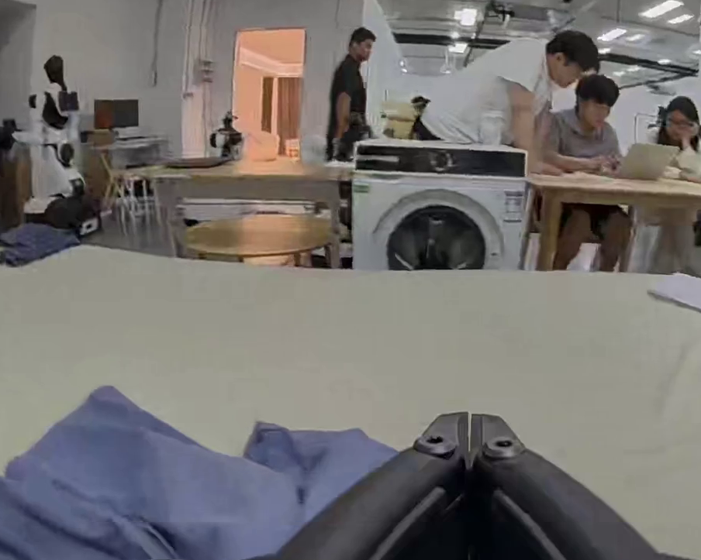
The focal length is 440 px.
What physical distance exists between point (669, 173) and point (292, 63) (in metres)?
5.826

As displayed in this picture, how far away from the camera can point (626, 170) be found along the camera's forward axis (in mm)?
1604

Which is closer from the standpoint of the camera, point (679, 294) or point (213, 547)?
point (213, 547)

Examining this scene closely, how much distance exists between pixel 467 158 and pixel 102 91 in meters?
5.529

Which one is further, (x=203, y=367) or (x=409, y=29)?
(x=409, y=29)

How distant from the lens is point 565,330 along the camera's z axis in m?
0.676

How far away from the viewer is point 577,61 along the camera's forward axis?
154.5 cm

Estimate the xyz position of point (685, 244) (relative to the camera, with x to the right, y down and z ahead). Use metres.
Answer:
(1.727, -0.147, 1.824)

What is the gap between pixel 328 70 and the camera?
5924 millimetres

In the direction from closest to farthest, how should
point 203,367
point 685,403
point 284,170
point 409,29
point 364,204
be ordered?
point 685,403 < point 203,367 < point 364,204 < point 284,170 < point 409,29

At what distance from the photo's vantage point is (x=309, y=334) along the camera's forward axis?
0.713m

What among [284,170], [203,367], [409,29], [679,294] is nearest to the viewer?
[203,367]

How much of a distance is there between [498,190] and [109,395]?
1.255m

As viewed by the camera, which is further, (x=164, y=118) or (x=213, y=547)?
(x=164, y=118)

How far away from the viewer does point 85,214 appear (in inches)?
137.52

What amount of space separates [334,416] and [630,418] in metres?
0.348

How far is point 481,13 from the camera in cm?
703.9

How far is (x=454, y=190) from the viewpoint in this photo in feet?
4.589

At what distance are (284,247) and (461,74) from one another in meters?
1.090

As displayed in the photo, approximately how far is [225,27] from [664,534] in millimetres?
7268

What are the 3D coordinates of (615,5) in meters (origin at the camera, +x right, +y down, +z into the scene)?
(4.992, -5.456, 6.400)

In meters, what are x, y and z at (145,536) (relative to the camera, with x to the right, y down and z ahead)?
(-0.186, 0.216, 0.319)

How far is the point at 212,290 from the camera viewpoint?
90.9 cm
